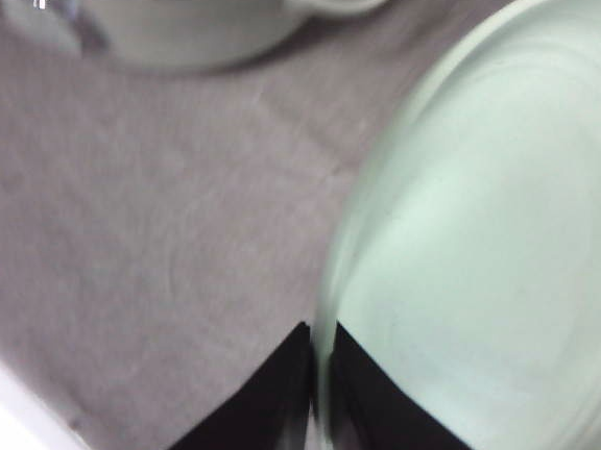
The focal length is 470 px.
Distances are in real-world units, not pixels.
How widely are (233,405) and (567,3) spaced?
0.132 metres

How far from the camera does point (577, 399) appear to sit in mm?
176

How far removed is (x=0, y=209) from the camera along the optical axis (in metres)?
0.308

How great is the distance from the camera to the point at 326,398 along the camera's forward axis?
0.111 m

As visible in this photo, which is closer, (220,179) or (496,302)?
(496,302)

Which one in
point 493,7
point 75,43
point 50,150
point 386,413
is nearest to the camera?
point 386,413

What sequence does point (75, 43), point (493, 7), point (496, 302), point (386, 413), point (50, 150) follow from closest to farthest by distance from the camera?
point (386, 413)
point (496, 302)
point (75, 43)
point (50, 150)
point (493, 7)

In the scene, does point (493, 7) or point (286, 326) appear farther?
point (493, 7)

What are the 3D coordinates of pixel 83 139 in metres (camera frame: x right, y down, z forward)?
(-0.141, -0.056, 0.315)

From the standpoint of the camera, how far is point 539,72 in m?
0.140

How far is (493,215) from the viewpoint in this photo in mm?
150

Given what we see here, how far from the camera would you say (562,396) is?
0.571ft

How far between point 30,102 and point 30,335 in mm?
150

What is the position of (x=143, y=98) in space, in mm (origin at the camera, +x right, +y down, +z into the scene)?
(-105, -85, 321)

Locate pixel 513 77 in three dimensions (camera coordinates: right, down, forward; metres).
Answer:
(0.063, -0.043, 0.137)

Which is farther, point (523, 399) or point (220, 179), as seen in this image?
point (220, 179)

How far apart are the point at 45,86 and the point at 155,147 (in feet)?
0.251

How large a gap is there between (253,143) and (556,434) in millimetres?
247

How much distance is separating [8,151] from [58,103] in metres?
0.043

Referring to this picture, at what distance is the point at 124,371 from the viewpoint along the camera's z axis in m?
0.326

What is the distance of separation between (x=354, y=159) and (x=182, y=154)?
123 mm

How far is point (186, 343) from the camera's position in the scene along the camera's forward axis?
1.091 ft

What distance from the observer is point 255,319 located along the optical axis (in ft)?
1.115
